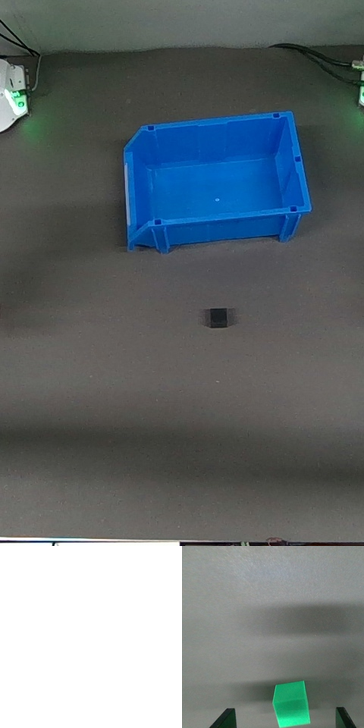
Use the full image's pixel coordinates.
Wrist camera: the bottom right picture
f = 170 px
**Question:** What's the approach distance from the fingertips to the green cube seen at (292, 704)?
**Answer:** Roughly 1.3cm

